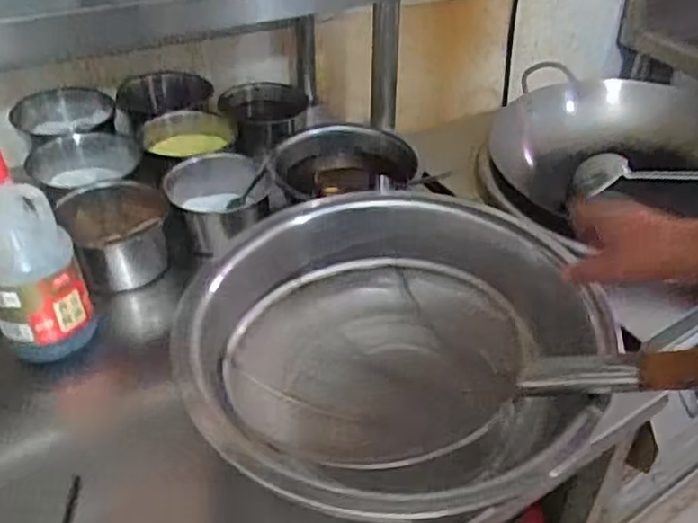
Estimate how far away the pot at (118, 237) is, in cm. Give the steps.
Endpoints: (54, 208), (168, 208)
Physical size ≈ 13.3 cm
Size in pixels = 168 - 54 = 114 px
Focal length ≈ 680 px
Distance = focal length · physical size / size in pixels = 680 · 13.3 / 114 = 79.3 cm
